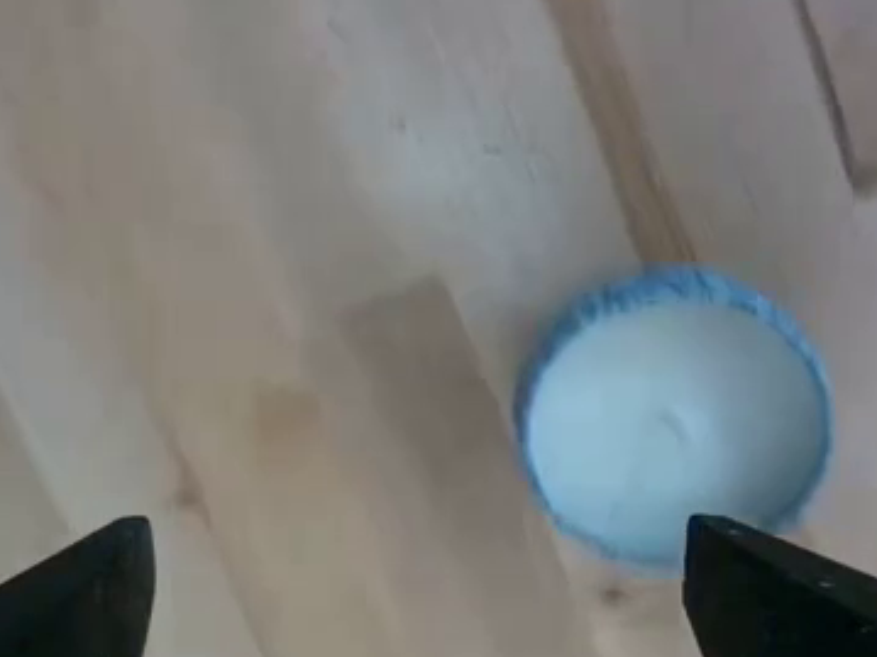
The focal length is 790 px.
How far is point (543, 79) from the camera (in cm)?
17.4
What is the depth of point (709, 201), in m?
0.17
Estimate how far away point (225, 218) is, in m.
0.20
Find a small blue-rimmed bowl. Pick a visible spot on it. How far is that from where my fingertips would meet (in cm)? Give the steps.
Where the fingertips would meet: at (439, 556), depth ≈ 10.9 cm
Small blue-rimmed bowl: at (675, 445), depth ≈ 16.2 cm
Forward = object depth - fingertip depth = 16.2 - 10.9 = 5.3 cm
Right of the fingertips ≈ 5.4 cm
Down from the fingertips ≈ -1.3 cm
Straight-line distance = sqrt(forward^2 + right^2 + down^2) = sqrt(5.3^2 + 5.4^2 + (-1.3)^2) = 7.7 cm
